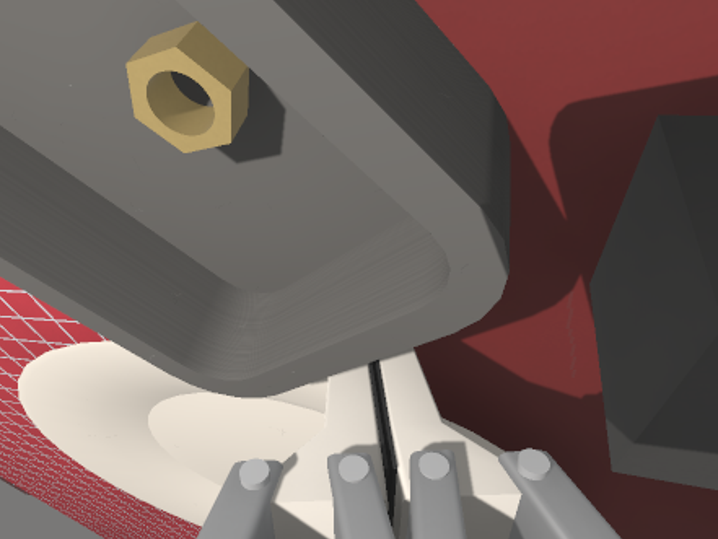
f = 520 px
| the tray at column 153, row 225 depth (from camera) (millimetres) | 112 |
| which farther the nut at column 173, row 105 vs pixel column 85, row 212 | pixel column 85, row 212 |
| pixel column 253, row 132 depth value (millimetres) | 89 |
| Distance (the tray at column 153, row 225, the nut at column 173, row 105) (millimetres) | 37 |
